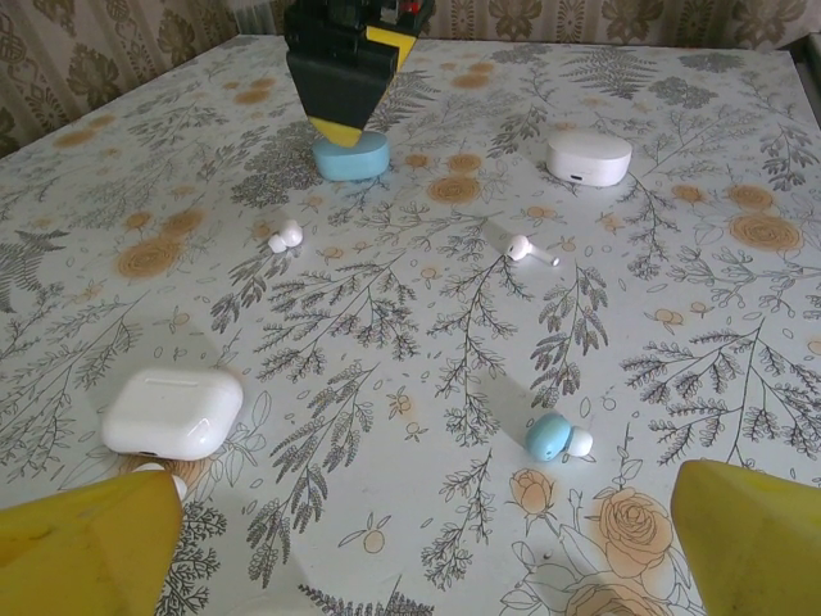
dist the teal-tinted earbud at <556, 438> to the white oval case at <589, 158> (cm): 22.0
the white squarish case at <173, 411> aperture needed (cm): 5.9
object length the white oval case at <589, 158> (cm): 5.7
